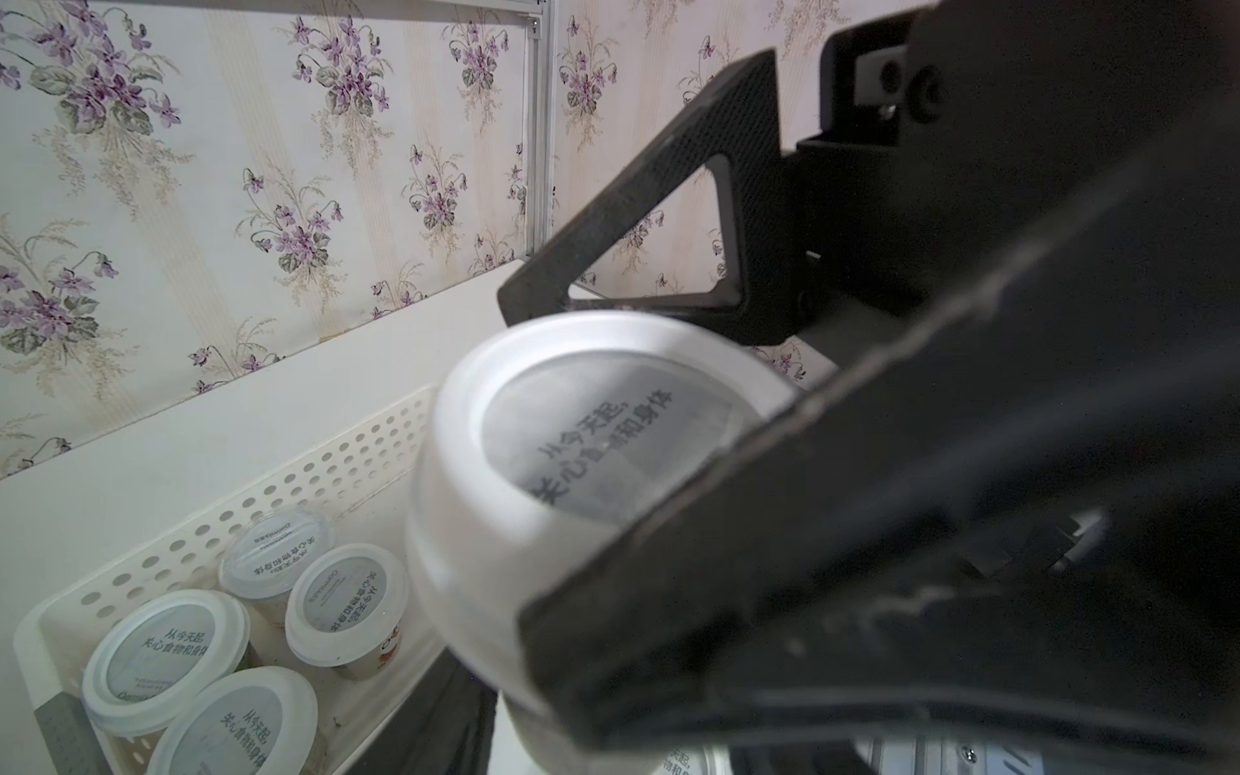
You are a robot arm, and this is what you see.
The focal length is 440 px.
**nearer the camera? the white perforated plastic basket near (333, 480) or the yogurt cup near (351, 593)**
The yogurt cup

